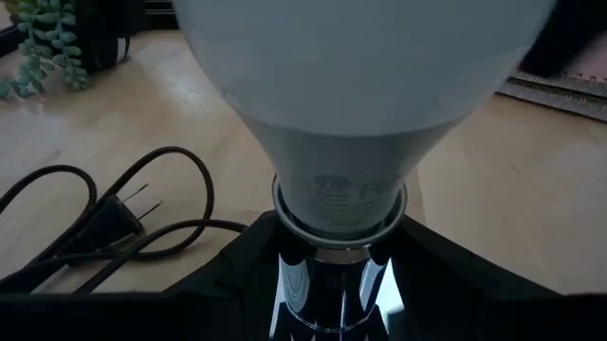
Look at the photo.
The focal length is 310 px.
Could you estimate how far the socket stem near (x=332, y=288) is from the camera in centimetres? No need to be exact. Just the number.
10
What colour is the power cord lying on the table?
Black
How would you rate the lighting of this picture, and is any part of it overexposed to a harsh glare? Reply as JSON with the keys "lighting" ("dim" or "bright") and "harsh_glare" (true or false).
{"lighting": "dim", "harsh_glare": false}
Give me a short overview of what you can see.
A large white light bulb sits base-down in a shiny metal-rimmed holder, close to your camera. Below it is a light wooden tabletop with an unplugged cord on the left. A trailing succulent plant is at the top left.
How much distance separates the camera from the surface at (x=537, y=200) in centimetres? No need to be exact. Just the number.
18
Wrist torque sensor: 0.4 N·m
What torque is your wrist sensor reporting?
0.4 N·m
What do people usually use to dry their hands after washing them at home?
A towel
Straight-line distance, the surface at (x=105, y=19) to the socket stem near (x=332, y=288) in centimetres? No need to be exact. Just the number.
34
